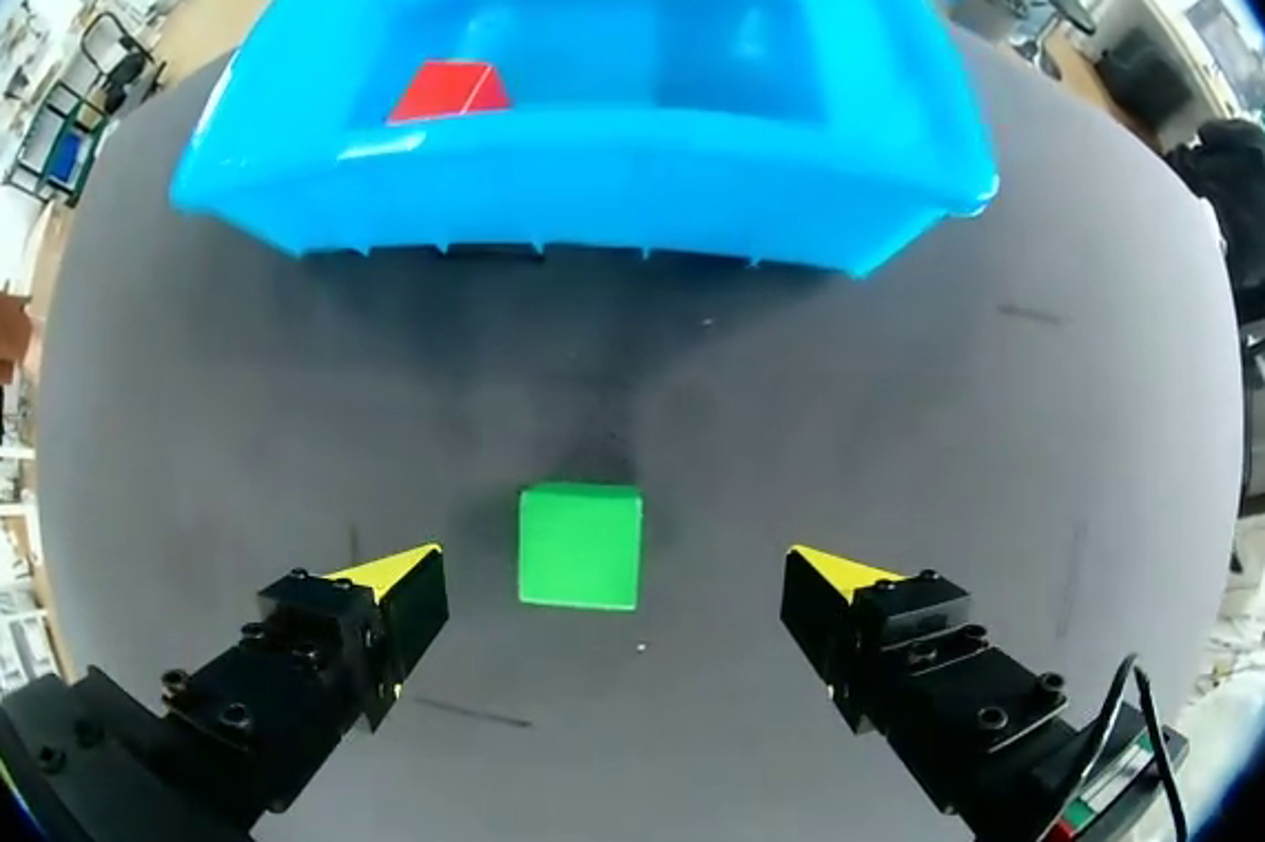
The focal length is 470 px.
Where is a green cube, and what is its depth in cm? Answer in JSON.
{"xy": [581, 548], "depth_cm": 11.1}
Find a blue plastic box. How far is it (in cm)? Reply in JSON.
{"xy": [590, 187], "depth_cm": 10.4}
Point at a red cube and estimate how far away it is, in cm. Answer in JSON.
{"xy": [450, 94], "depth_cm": 12.2}
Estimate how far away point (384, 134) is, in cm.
7.8
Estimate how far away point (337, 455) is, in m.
0.146
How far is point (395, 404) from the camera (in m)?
0.146
